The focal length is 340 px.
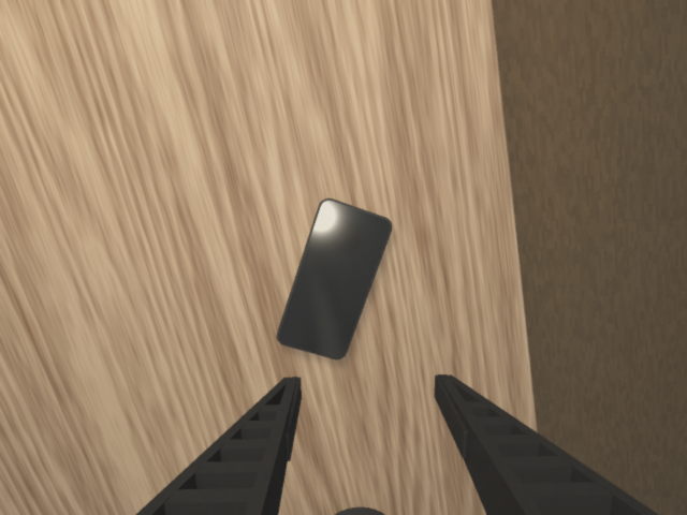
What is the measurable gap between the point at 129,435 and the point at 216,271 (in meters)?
0.184

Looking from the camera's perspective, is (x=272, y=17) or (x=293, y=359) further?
(x=293, y=359)

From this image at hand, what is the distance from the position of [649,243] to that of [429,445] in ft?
4.123

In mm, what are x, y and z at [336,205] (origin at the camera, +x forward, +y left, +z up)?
(289, 6, 45)

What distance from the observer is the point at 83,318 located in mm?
298

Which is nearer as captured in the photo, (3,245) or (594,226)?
(3,245)

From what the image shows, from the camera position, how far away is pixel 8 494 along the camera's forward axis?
1.065 ft

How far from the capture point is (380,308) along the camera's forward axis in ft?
1.047

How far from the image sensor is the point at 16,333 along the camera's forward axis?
29.6 cm

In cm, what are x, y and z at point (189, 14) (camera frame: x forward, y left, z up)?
(26.1, 11.9, 18.8)

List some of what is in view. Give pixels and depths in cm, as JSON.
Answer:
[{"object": "phone", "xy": [333, 279], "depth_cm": 30.2}]

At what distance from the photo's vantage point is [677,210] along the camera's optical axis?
112.6 cm

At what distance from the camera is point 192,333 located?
12.17 inches

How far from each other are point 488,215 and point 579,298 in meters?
1.100

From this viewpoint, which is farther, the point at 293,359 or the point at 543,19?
the point at 543,19

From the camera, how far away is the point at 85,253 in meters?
0.288

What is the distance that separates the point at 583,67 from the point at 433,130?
107.2 centimetres

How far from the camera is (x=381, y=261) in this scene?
310mm
